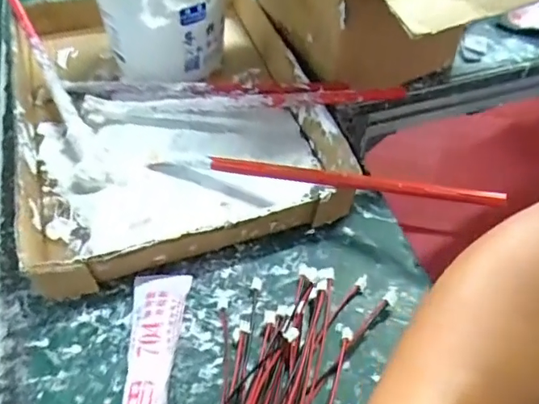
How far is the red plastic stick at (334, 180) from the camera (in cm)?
35.9
